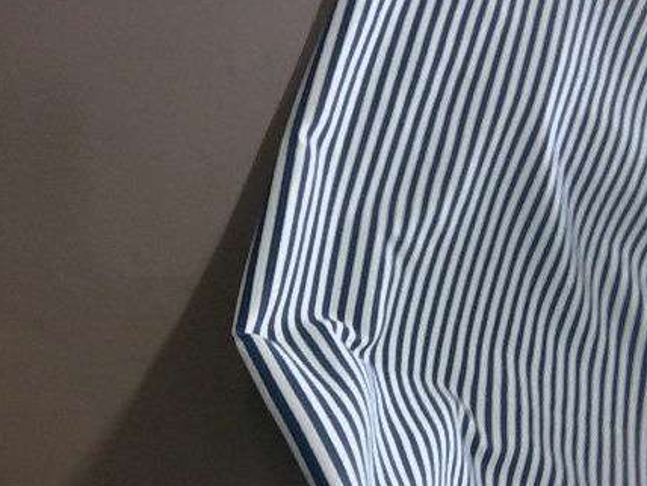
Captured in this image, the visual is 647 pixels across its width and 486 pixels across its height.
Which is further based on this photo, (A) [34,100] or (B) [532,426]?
(B) [532,426]

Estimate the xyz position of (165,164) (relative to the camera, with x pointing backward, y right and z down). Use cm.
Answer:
(-23.5, -5.3, -2.6)

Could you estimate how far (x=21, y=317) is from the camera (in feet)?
0.724

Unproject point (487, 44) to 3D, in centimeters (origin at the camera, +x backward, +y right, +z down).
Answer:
(-28.2, 6.6, -7.9)

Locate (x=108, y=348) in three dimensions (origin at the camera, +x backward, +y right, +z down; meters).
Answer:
(-0.233, -0.071, 0.035)

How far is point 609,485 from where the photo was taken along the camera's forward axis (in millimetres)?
311

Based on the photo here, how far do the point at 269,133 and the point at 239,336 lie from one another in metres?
0.072

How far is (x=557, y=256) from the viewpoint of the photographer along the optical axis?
0.994 feet

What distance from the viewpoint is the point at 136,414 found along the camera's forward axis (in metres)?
0.238

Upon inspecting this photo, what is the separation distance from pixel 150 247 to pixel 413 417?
114 mm

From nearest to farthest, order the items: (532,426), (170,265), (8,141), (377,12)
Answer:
1. (8,141)
2. (170,265)
3. (377,12)
4. (532,426)

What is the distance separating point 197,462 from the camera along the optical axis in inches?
9.80

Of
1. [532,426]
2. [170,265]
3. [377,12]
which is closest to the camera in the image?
[170,265]

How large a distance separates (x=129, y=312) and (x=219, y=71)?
8.7 cm

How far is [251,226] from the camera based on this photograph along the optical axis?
0.815 feet

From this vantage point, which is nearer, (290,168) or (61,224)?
(61,224)

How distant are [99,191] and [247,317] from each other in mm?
64

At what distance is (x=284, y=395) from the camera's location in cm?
21.3

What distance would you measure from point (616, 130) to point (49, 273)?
9.51 inches

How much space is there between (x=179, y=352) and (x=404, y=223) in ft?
0.315

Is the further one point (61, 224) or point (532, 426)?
point (532, 426)

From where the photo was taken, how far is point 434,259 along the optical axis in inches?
10.91

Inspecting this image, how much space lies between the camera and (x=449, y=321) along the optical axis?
0.283 m
